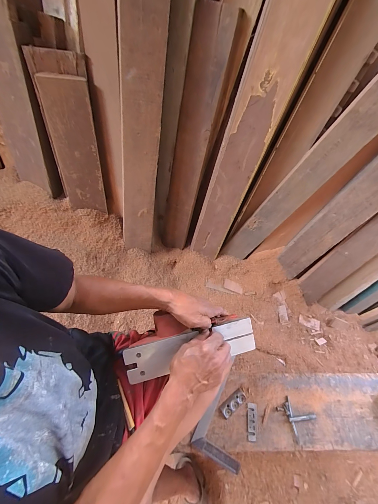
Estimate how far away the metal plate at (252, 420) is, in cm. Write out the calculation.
Opposite edges: (252, 403), (252, 442)
Real size: about 10.7 cm
Size in pixels = 442 - 403 = 39 px
Focal length: about 220 px
Depth = focal length * real size / size in pixels = 220 * 10.7 / 39 = 60.4 cm
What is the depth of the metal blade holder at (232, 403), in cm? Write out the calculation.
Opposite edges: (221, 414), (244, 392)
Real size: about 9.0 cm
Size in pixels = sqrt((244 - 221)^2 + (414 - 392)^2) = 32 px
Depth = focal length * real size / size in pixels = 220 * 9.0 / 32 = 61.9 cm
